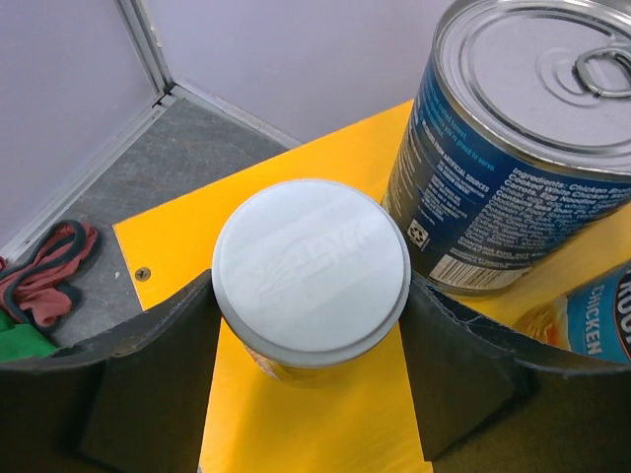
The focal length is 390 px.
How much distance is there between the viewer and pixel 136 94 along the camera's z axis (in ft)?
2.391

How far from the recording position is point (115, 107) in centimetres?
70.3

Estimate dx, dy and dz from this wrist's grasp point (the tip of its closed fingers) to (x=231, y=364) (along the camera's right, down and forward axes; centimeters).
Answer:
(-3.8, 4.3, 3.1)

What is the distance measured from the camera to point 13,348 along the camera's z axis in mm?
477

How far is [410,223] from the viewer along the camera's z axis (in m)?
0.167

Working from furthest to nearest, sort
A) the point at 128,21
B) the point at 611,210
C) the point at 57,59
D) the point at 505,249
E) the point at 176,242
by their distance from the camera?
the point at 128,21
the point at 57,59
the point at 176,242
the point at 505,249
the point at 611,210

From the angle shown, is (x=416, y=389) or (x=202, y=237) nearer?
(x=416, y=389)

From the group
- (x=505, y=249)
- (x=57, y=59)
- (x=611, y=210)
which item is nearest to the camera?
(x=611, y=210)

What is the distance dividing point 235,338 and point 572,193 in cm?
14.9

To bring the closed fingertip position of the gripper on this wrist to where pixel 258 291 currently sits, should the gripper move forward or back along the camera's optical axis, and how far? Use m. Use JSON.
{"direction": "back", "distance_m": 0.028}

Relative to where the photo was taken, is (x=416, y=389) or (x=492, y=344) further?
(x=416, y=389)

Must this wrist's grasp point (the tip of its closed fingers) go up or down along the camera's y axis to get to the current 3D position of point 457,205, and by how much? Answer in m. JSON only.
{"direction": "up", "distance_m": 0.028}

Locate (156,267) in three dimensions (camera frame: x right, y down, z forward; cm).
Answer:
(-8.4, 1.6, 20.2)

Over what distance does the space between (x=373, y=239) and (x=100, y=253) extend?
22.53 inches

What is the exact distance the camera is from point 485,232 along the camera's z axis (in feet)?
0.446

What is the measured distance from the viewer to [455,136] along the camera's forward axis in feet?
0.381

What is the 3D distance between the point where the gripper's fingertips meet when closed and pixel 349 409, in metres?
0.067

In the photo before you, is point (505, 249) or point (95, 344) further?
point (505, 249)

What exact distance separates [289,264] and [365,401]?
0.290 feet

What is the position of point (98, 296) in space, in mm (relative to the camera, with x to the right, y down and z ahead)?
(-315, 85, 553)

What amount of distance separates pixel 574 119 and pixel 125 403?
5.26 inches

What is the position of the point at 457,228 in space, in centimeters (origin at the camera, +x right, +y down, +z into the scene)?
(5.3, -0.4, 14.3)

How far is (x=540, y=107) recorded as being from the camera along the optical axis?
11.2 centimetres

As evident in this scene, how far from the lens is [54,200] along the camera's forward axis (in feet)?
2.082

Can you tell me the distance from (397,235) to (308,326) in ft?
0.146

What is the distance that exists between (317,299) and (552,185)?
0.075 metres

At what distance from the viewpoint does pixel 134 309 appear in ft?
1.789
